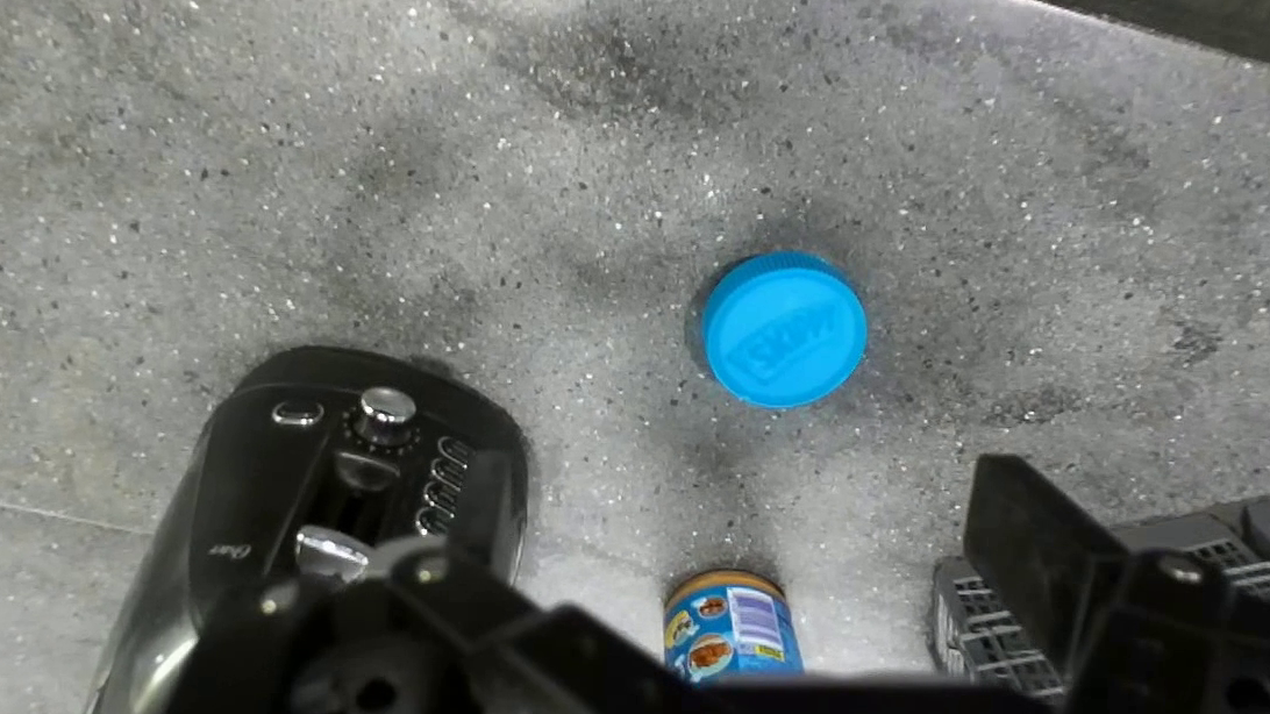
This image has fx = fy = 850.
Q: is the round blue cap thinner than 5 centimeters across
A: No.
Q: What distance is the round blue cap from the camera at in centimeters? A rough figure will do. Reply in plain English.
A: The round blue cap has a depth from the camera of 38 centimeters.
